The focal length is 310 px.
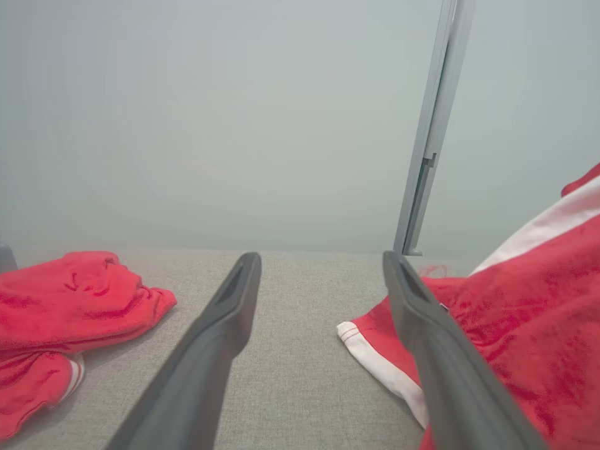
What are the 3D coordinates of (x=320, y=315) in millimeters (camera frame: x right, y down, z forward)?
(22, 96, 329)

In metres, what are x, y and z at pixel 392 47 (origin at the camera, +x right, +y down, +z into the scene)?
(0.189, -0.363, 0.612)

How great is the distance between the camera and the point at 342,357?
0.276 meters

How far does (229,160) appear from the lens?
67.2cm

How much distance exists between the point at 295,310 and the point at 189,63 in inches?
20.37

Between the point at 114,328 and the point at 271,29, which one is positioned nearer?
the point at 114,328

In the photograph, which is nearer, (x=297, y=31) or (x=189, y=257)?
(x=189, y=257)

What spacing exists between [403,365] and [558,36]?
0.796 meters

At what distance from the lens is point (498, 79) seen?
64.4 centimetres

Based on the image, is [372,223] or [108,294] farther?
[372,223]

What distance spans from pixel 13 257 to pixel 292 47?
76.0cm

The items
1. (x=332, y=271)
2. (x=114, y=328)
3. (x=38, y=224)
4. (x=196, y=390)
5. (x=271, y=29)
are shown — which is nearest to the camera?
(x=196, y=390)

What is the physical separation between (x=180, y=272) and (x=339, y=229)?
434 millimetres

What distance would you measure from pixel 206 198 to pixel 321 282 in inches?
15.92

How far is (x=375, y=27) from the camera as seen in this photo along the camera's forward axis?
23.40 inches

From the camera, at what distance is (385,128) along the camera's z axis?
675 millimetres

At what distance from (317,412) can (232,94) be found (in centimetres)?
57.7

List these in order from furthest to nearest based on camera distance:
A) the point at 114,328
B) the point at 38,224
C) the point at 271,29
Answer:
the point at 38,224
the point at 271,29
the point at 114,328

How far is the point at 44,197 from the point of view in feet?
2.188

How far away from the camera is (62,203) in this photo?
0.676 metres

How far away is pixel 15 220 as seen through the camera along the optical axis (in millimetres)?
680

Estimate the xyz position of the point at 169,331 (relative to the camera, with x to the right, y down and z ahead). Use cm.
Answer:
(-12.1, 9.9, 29.9)

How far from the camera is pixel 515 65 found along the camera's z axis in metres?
0.631
